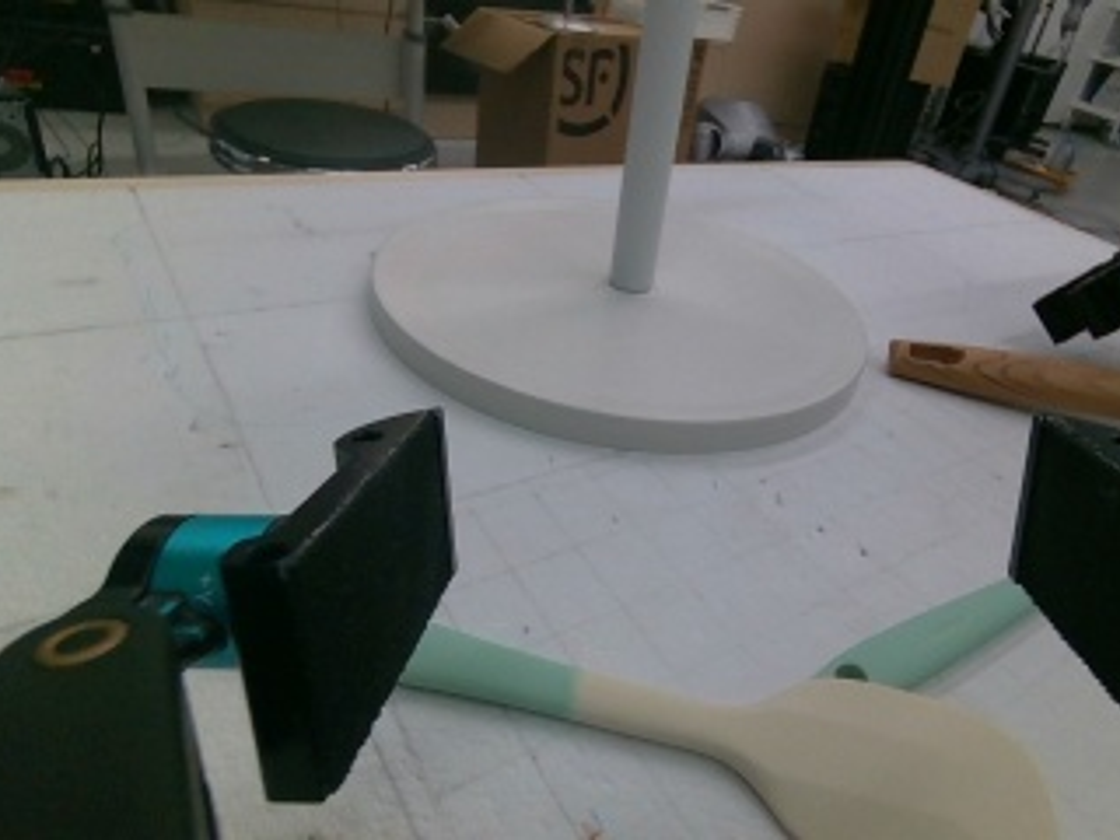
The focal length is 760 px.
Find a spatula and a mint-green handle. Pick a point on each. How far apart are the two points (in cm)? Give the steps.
Spatula: pixel (869, 761), depth: about 16.2 cm
Mint-green handle: pixel (925, 642), depth: about 19.3 cm
Gap across the image: about 2.8 cm
Depth gap = 19.3 - 16.2 = 3.1 cm
Distance = sqrt(gap across the image^2 + depth gap^2) = sqrt(2.8^2 + 3.1^2) = 4.2 cm
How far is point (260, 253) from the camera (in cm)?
31.6
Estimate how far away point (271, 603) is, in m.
0.06
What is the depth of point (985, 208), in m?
0.59
